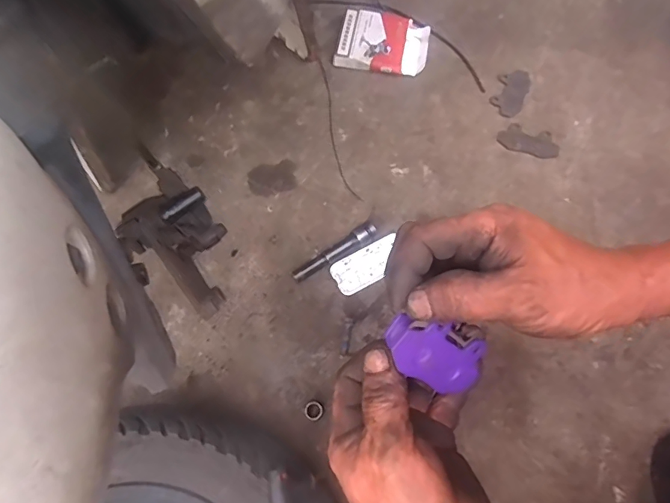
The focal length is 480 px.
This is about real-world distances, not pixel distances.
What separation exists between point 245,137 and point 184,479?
0.405m

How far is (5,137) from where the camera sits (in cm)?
16.7

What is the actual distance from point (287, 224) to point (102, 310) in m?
0.375

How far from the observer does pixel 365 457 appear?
0.794 feet

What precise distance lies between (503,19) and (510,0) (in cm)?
2.8

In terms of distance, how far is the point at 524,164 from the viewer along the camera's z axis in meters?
0.598

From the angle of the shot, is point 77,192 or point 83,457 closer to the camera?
point 83,457

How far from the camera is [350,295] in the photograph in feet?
1.782

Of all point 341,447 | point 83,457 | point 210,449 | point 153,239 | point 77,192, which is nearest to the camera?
point 83,457

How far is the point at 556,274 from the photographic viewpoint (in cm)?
23.4

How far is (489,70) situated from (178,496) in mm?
624

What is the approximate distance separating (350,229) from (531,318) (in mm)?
352

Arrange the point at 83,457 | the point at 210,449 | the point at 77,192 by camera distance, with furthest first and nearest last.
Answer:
the point at 210,449 → the point at 77,192 → the point at 83,457

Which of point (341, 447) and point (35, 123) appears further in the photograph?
point (341, 447)

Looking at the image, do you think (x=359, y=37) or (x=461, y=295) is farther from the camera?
(x=359, y=37)

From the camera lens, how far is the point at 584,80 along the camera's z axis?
2.100 feet

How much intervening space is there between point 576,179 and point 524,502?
37.7 cm

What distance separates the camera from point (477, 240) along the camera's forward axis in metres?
0.248

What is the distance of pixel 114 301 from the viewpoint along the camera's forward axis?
231 mm

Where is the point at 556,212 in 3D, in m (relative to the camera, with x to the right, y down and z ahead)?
(0.263, -0.046, 0.567)

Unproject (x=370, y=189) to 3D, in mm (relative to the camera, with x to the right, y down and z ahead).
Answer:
(45, -77, 593)

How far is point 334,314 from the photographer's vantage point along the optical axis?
533 millimetres

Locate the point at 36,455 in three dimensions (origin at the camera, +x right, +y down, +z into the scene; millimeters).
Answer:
(-91, 62, 146)
